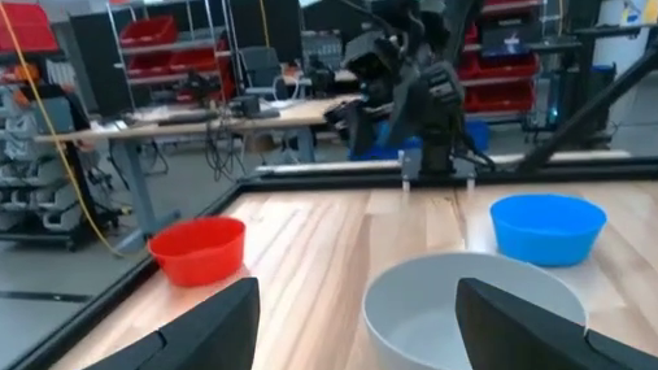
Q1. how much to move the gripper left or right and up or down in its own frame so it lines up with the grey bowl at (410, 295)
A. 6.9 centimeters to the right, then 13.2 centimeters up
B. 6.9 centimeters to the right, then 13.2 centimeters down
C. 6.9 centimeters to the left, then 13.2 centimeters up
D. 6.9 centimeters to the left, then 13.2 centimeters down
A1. B

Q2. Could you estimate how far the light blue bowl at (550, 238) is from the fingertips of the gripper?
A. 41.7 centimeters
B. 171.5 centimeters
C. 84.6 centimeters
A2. A

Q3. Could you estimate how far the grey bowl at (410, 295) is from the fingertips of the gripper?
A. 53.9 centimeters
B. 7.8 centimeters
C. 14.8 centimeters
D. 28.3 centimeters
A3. D

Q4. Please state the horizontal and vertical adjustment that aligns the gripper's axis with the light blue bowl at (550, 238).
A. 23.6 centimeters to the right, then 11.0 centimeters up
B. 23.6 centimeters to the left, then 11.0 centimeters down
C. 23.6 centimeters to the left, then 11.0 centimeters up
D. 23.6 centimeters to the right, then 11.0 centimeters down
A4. D

